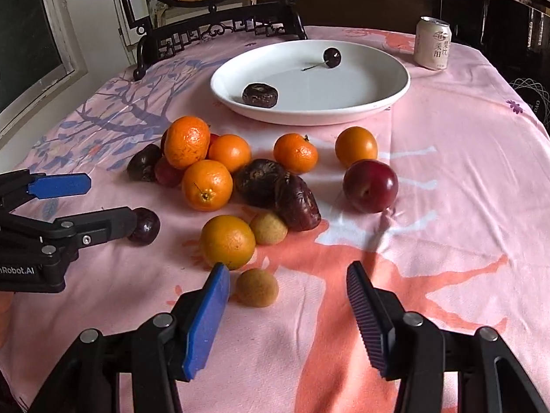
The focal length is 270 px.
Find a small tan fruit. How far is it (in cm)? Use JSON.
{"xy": [269, 230], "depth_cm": 17.6}
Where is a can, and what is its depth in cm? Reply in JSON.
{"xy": [432, 37], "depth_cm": 34.3}
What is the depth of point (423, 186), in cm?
20.9
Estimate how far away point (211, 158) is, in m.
0.222
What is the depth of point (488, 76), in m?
0.361
